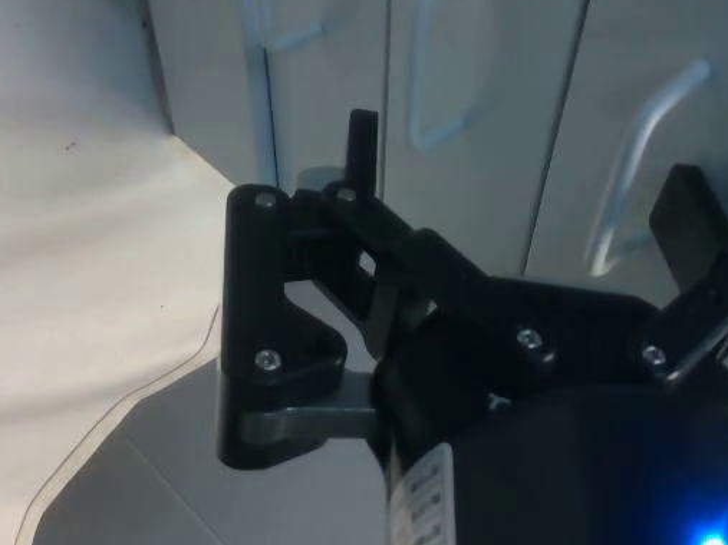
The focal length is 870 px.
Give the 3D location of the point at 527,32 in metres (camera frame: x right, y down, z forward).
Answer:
(0.049, -0.073, 0.263)

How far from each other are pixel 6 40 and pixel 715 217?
0.334 meters

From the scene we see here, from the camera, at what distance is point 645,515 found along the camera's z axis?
0.111 metres

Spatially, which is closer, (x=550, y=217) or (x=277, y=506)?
(x=550, y=217)

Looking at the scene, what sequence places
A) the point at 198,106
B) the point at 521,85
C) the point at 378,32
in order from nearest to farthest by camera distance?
the point at 521,85 < the point at 378,32 < the point at 198,106

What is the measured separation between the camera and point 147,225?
0.548 metres

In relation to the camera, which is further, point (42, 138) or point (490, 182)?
point (42, 138)

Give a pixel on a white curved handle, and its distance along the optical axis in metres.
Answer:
[636,155], 0.222 metres

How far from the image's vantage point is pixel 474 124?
0.999 ft

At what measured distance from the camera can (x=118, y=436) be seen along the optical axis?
1372 millimetres

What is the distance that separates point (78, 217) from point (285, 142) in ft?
0.493

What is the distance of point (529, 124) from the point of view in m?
0.284

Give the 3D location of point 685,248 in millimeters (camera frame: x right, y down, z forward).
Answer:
(83, -6, 221)

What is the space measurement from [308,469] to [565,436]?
114.9 centimetres

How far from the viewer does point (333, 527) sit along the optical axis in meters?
1.200

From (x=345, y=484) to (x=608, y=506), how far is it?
113.0cm

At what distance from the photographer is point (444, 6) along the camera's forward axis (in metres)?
0.284

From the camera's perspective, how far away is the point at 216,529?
4.153 ft
